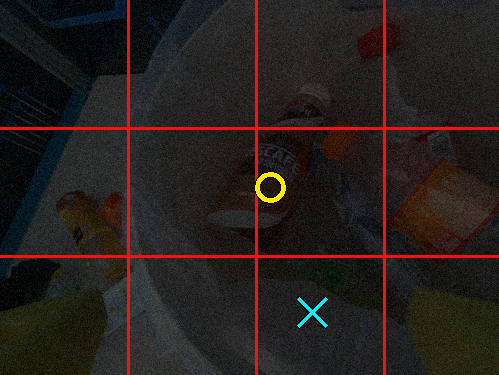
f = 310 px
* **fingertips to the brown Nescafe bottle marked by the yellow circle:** 134 mm
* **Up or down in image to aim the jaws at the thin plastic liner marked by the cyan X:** down
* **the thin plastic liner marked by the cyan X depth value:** 156 mm
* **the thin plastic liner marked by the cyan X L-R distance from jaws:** right by 30 mm
